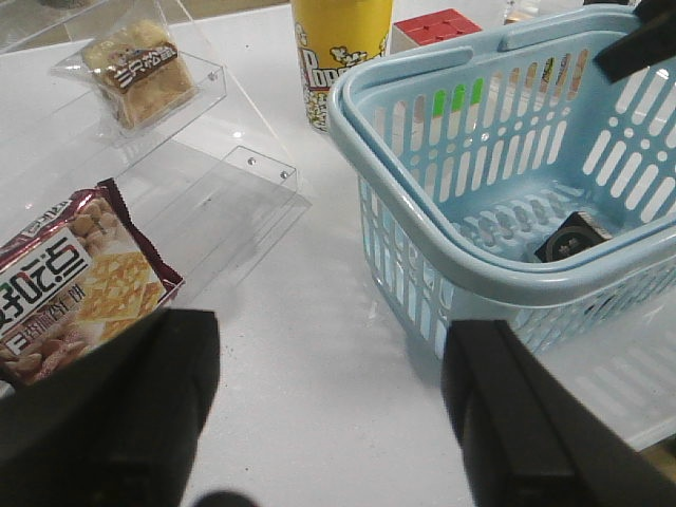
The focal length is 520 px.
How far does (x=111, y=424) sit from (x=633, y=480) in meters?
0.073

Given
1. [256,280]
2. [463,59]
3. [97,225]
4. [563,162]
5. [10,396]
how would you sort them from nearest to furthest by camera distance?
[10,396] < [97,225] < [463,59] < [256,280] < [563,162]

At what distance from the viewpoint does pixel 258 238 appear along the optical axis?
0.527 metres

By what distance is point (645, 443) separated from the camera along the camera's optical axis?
0.388 meters

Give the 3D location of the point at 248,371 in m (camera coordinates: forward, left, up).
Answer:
(0.427, 0.074, -0.116)

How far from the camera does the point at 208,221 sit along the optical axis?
54.2 centimetres

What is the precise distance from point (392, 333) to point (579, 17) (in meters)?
0.314

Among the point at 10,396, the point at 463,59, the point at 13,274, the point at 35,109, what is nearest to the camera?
the point at 10,396

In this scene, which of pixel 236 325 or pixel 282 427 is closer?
pixel 282 427

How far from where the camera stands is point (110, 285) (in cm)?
40.0

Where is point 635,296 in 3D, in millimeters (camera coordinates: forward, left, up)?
(417, -237, -53)

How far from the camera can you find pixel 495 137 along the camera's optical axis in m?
0.490

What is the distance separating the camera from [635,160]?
1.603ft

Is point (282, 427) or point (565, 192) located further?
point (565, 192)

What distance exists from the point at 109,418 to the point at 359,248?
440 mm

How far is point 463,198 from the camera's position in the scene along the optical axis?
0.528 metres

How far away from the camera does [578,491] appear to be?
69 mm

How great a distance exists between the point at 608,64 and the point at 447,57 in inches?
4.61

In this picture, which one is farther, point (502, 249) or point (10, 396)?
point (502, 249)

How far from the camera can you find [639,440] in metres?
0.389

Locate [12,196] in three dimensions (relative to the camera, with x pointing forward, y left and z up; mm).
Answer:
(564, 353, 36)

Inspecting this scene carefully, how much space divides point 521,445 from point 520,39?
0.420m
